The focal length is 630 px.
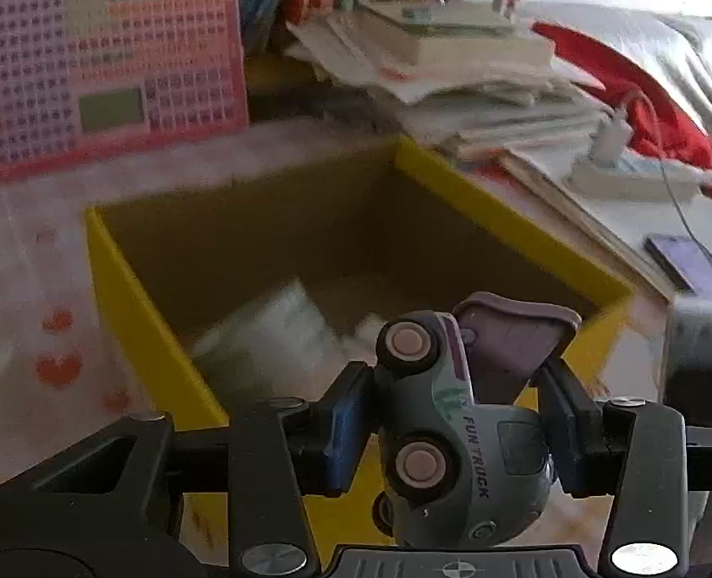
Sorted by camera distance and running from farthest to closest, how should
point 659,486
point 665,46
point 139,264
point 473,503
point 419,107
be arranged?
point 665,46, point 419,107, point 139,264, point 473,503, point 659,486

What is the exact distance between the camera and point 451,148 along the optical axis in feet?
2.196

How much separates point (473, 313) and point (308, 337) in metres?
0.200

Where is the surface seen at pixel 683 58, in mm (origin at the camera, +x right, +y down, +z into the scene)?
(803, -567, 1340)

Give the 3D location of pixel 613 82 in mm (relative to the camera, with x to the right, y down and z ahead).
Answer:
(465, -376, 1043)

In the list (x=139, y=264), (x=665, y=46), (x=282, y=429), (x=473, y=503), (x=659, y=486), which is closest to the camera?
(x=659, y=486)

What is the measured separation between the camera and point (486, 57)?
68.4cm

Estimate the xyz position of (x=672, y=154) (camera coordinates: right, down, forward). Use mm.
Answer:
(609, -256, 1094)

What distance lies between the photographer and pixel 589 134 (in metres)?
0.741

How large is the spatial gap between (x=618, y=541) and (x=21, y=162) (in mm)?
620

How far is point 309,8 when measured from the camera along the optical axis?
2.520 feet

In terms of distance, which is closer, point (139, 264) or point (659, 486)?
point (659, 486)

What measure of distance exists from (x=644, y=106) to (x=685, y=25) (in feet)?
2.001

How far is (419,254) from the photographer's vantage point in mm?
470

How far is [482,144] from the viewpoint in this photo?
26.38 inches

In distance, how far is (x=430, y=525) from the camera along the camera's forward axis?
121 mm

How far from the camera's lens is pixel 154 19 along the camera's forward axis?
0.594m

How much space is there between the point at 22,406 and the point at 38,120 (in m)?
0.318

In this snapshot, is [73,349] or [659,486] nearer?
[659,486]

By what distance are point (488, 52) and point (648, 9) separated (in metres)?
1.173

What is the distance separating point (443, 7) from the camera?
2.492 ft

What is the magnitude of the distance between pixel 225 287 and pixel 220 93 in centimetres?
31.6

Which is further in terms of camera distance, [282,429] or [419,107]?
[419,107]
